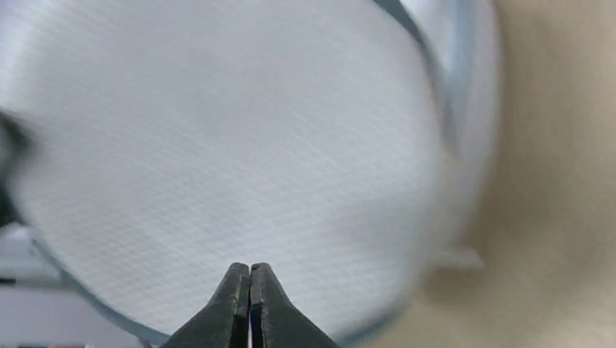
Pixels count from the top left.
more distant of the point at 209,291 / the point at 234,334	the point at 209,291
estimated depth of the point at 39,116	163mm
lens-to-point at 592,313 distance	169mm
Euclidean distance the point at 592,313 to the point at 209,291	130mm
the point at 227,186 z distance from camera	168mm
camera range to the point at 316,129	161mm
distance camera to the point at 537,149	201mm
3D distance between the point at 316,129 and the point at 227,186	35mm
